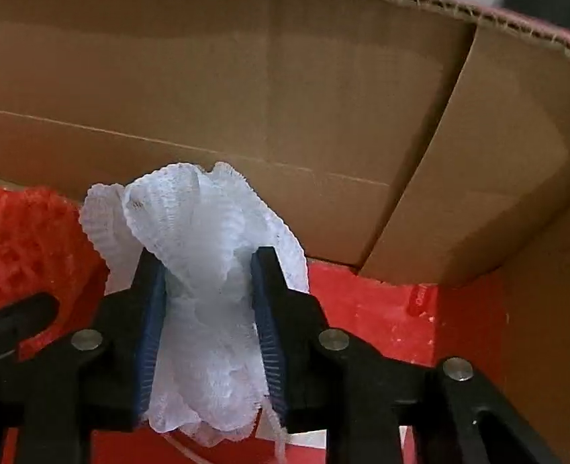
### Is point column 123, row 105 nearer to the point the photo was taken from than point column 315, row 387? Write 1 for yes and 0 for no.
0

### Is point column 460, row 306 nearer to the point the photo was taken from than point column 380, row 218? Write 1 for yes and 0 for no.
0

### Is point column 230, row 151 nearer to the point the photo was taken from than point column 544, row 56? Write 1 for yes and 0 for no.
0

